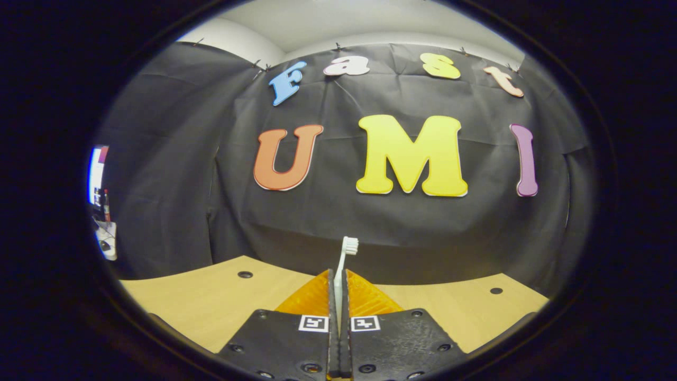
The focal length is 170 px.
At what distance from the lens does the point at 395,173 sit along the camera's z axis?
0.521 m

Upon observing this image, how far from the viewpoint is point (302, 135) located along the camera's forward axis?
64.3 cm

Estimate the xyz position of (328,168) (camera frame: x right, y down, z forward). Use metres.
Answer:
(-0.045, -0.106, 0.590)

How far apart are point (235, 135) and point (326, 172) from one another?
0.588m

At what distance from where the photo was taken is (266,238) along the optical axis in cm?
61.9

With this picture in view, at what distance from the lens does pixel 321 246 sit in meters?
0.561

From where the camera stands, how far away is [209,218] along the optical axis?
2.245ft

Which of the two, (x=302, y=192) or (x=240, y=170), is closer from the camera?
(x=302, y=192)

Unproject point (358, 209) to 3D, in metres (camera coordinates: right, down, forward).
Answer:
(0.055, 0.053, 0.541)

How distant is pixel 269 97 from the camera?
74.5cm

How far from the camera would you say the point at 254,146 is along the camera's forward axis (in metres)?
0.705

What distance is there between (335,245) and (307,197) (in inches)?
8.38

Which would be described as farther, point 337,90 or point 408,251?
point 337,90

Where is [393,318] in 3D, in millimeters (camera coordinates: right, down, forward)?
(27, 72, 62)

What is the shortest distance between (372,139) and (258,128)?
22.25 inches

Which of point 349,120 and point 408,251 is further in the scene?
point 349,120

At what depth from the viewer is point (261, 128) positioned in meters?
0.717

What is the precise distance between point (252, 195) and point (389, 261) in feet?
2.013

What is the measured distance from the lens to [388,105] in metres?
0.544

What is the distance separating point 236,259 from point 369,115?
866 millimetres

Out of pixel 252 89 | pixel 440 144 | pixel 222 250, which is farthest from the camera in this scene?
pixel 252 89

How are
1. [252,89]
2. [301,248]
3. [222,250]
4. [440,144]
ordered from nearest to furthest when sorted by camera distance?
[440,144] < [301,248] < [222,250] < [252,89]

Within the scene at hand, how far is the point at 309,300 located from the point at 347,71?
3.042 ft
